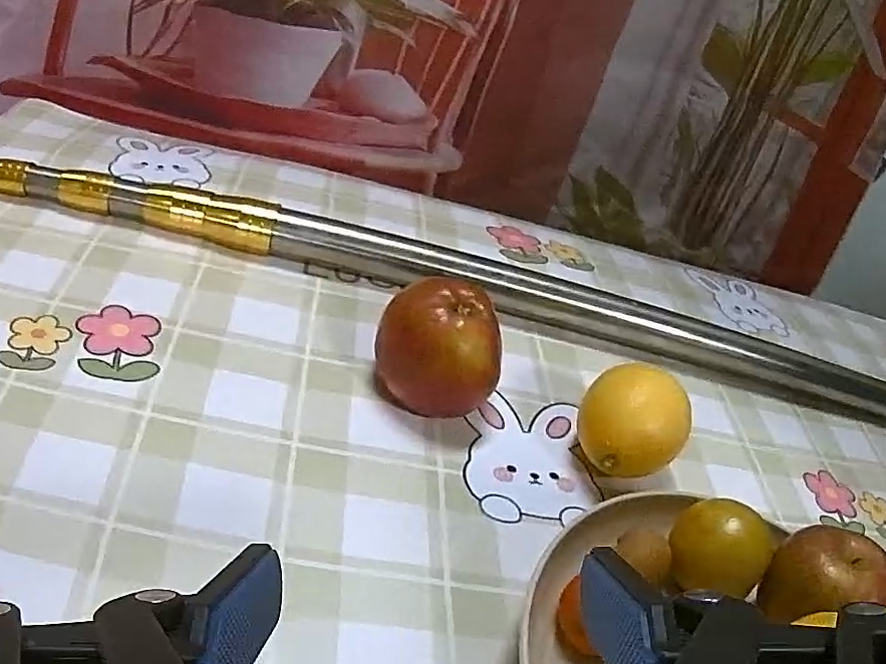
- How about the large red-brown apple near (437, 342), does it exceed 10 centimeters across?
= no
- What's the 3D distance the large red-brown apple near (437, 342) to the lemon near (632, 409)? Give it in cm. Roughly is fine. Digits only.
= 10
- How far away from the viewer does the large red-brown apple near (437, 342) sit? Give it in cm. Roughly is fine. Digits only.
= 33
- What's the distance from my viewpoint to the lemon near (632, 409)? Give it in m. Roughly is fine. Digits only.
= 0.34
